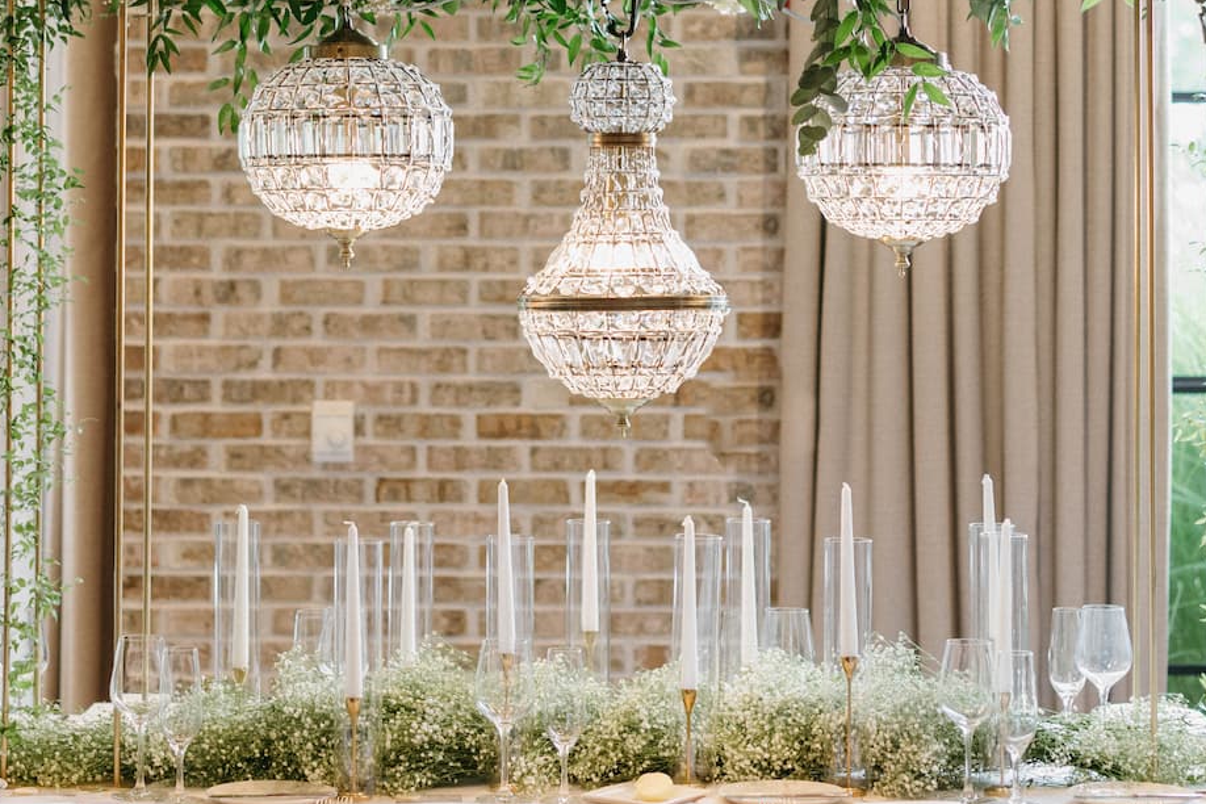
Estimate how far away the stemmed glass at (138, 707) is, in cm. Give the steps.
Opposite edges: (143, 634), (135, 799)
Real span ~ 19.3 cm
Span in pixels = sqrt((143 - 135)**2 + (799 - 634)**2) = 165 px
Focal length ~ 1880 px
Depth = focal length * real span / span in pixels = 1880 * 19.3 / 165 = 219.9 cm
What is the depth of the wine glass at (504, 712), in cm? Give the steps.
Opposite edges: (503, 651), (503, 799)
Real span ~ 16.7 cm
Span in pixels = 799 - 651 = 148 px
Depth = focal length * real span / span in pixels = 1880 * 16.7 / 148 = 212.1 cm
